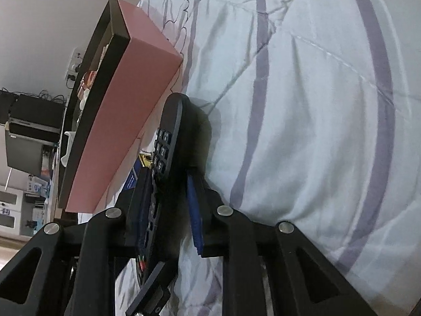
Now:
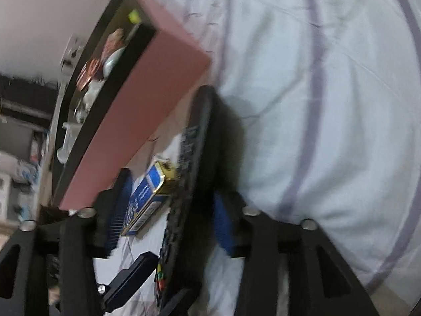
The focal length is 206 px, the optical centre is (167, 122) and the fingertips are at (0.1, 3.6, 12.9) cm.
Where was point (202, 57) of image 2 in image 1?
[174, 59]
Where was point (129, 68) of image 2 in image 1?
[111, 74]
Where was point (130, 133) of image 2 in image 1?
[117, 133]
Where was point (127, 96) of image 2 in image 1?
[108, 100]
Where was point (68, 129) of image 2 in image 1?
[69, 137]
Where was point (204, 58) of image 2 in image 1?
[176, 59]
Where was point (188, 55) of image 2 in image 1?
[160, 58]
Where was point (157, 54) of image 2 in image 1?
[133, 60]
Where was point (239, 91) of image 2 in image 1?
[201, 83]
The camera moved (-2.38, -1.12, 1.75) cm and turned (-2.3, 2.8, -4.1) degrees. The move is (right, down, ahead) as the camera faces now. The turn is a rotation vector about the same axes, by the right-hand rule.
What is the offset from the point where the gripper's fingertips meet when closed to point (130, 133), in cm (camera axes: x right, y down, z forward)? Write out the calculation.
Same point in image 1: (117, 133)
Lens distortion: small
Corrected for the turn = (117, 133) rotated by (2.3, -2.8, 4.1) degrees = (106, 121)
Shift in x = 106 - 130 = -24 px
Pixels from centre = 106 - 167 = -61 px
Depth = (focal length × move right - pixels from centre × move ahead) / shift = (206 × (-2.38) - (-61) × 1.75) / (-24) = (-490.28 - (-106.75)) / (-24) = -383.53 / (-24) = 16.0 cm
Right of the camera = (x - centre x) × depth / focal length = (130 - 167) × 16.0 / 206 = -2.9 cm
Down from the camera = (y - centre y) × depth / focal length = (133 - 122) × 16.0 / 206 = 0.9 cm
From the fingertips = (right, down, depth) - fingertips = (-2.9, 0.9, 16.0) - (0.1, 3.6, 12.9) = (-3.0, -2.7, 3.1) cm
Between the fingers? no
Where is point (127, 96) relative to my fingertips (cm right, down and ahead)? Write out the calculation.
Same point in image 1: (108, 100)
Lens distortion: small
Corrected for the turn = (108, 100) rotated by (2.3, -2.8, 4.1) degrees = (99, 87)
Shift in x = 99 - 127 = -28 px
Pixels from centre = 99 - 167 = -68 px
Depth = (focal length × move right - pixels from centre × move ahead) / shift = (206 × (-2.38) - (-68) × 1.75) / (-28) = (-490.28 - (-119)) / (-28) = -371.28 / (-28) = 13.3 cm
Right of the camera = (x - centre x) × depth / focal length = (127 - 167) × 13.3 / 206 = -2.6 cm
Down from the camera = (y - centre y) × depth / focal length = (96 - 122) × 13.3 / 206 = -1.7 cm
From the fingertips = (right, down, depth) - fingertips = (-2.6, -1.7, 13.3) - (0.1, 3.6, 12.9) = (-2.7, -5.3, 0.4) cm
Between the fingers? no
